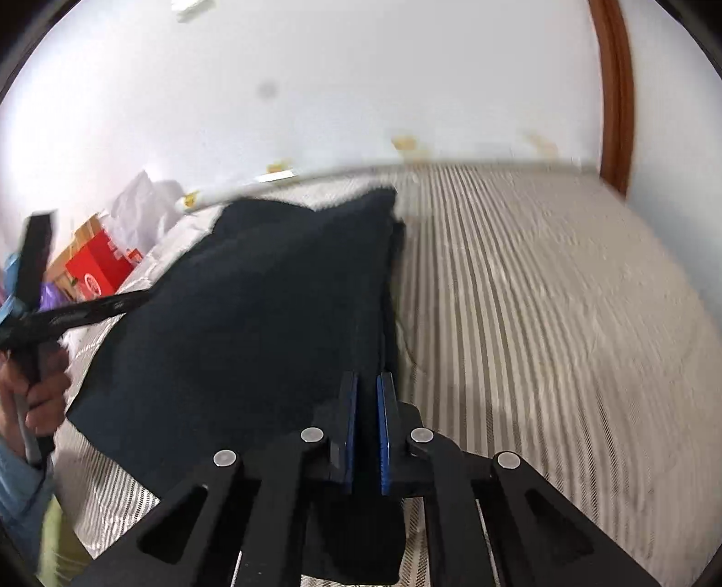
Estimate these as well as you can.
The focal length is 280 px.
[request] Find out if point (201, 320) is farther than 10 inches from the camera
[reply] nope
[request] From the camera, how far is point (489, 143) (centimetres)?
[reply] about 40.8 centimetres
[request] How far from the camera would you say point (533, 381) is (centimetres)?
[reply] about 14.7 centimetres
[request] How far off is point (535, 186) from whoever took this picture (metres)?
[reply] about 0.346 metres
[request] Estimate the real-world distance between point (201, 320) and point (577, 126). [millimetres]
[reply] about 612 millimetres
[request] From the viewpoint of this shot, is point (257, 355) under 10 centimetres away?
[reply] nope
